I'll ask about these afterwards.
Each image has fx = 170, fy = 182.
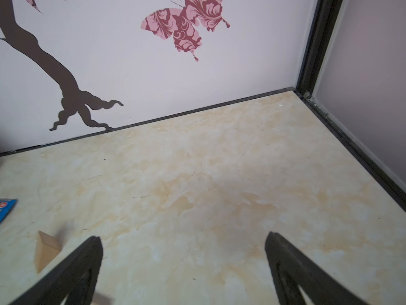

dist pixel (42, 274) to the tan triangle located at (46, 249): 39 mm
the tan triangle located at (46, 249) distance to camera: 250 mm
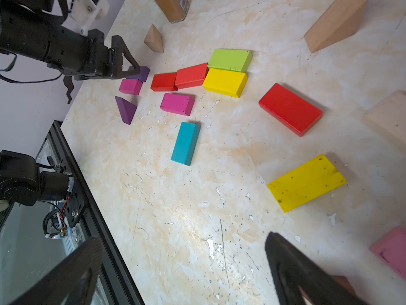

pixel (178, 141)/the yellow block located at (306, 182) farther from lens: pixel (178, 141)
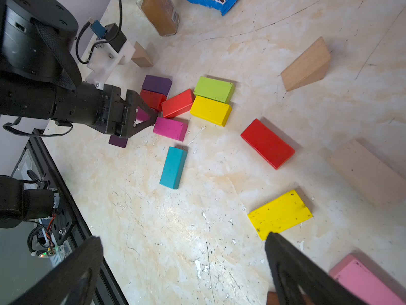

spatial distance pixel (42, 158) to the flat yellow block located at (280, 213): 649 mm
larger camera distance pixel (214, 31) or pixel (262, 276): pixel (214, 31)
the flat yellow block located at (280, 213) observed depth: 212 mm
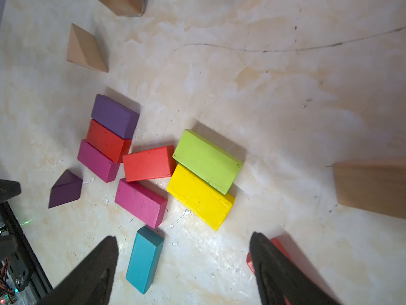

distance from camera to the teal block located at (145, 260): 188 mm
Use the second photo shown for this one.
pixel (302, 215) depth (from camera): 196 mm
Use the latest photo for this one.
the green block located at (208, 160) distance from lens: 158 mm
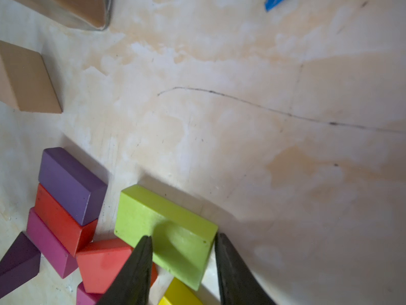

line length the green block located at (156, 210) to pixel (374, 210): 96 mm
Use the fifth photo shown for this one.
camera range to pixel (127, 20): 102 mm
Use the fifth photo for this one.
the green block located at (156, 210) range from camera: 90 mm
